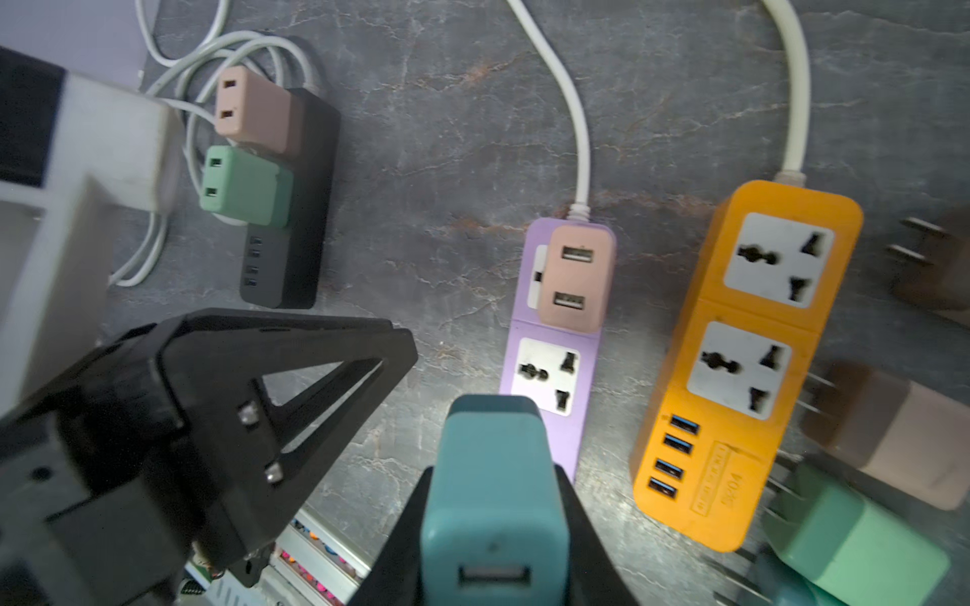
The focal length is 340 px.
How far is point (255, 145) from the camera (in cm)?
23.1
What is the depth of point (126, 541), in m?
0.083
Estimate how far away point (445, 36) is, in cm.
25.1
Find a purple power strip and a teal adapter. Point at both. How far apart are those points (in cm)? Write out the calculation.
Purple power strip: pixel (564, 425), depth ≈ 18.2 cm
Teal adapter: pixel (247, 186), depth ≈ 22.5 cm
Offset in the image plane ≈ 24.0 cm
Depth offset = 22.5 − 18.2 = 4.3 cm
Total distance = √(offset in the image plane² + depth offset²) = √(24.0² + 4.3²) = 24.4 cm
